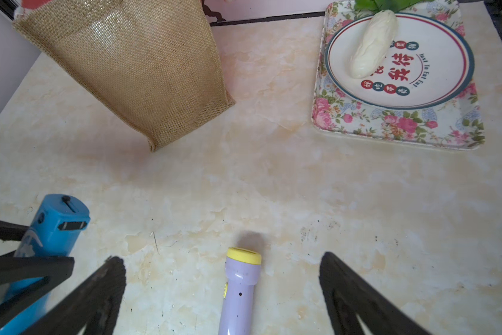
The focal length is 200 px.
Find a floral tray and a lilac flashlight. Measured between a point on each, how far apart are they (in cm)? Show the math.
Floral tray: at (446, 125), depth ≈ 29.4 cm
Lilac flashlight: at (244, 260), depth ≈ 24.8 cm
Difference across the image ≈ 34.5 cm
Depth difference = 29.4 - 24.8 = 4.6 cm
Straight-line distance = sqrt(difference across the image^2 + depth difference^2) = sqrt(34.5^2 + 4.6^2) = 34.8 cm
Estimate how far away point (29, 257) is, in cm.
14.2
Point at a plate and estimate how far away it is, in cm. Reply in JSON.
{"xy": [424, 72], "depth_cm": 32.6}
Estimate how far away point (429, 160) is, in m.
0.28
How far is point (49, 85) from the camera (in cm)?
57.1
